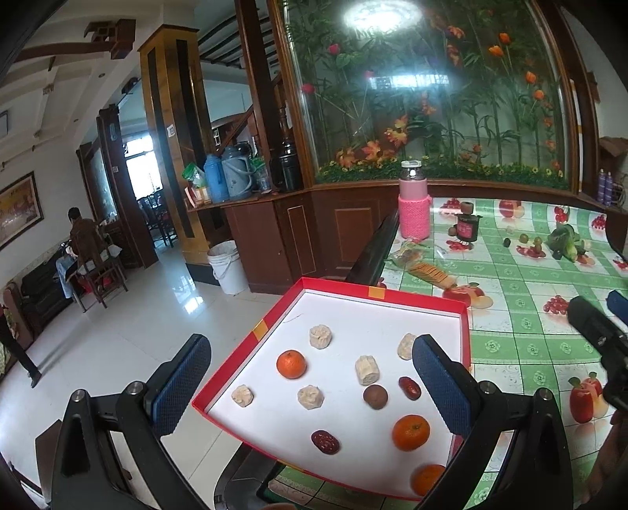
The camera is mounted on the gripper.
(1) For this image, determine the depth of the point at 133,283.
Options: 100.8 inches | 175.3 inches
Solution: 100.8 inches
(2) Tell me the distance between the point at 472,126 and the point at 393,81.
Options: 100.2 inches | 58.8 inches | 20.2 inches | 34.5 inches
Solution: 20.2 inches
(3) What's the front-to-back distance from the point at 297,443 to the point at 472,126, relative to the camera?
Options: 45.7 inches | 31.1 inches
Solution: 31.1 inches
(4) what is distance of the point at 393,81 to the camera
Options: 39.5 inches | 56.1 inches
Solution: 39.5 inches
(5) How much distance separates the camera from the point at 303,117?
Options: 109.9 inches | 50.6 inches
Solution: 50.6 inches
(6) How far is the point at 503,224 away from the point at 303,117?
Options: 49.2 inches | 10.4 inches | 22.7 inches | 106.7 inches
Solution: 49.2 inches
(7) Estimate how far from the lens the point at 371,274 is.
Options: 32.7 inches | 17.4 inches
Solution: 17.4 inches
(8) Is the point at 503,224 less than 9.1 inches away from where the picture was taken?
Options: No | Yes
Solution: No
